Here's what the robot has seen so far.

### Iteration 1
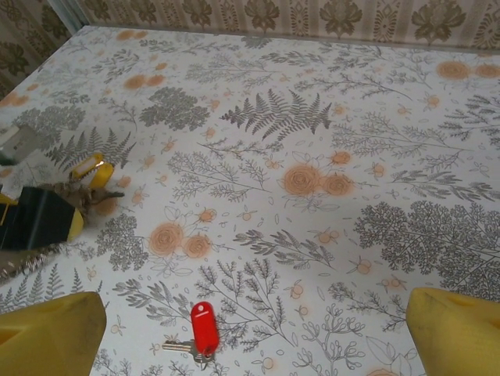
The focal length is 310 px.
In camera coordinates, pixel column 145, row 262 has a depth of 34 cm.

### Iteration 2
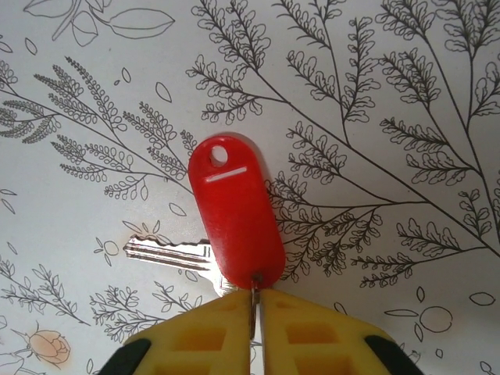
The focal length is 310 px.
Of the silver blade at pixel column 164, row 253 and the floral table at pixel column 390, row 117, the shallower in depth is the floral table.
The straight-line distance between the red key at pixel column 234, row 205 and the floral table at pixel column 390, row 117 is 5 cm.
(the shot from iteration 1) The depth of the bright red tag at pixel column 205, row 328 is 29 cm.

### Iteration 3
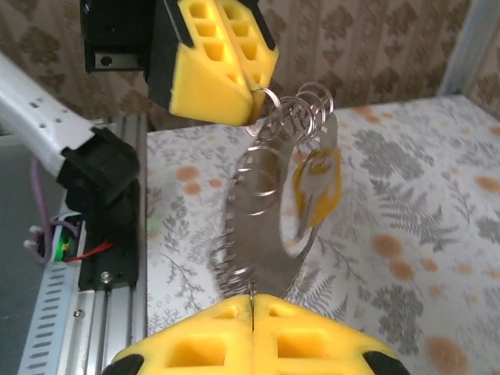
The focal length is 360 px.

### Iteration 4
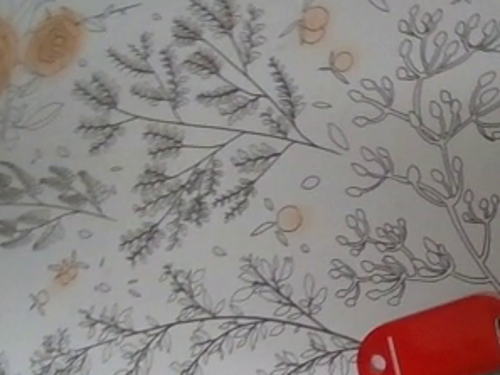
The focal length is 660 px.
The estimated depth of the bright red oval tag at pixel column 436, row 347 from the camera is 18 cm.
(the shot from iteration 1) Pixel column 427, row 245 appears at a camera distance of 30 cm.
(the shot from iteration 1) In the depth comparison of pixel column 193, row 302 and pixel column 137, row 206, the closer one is pixel column 193, row 302.
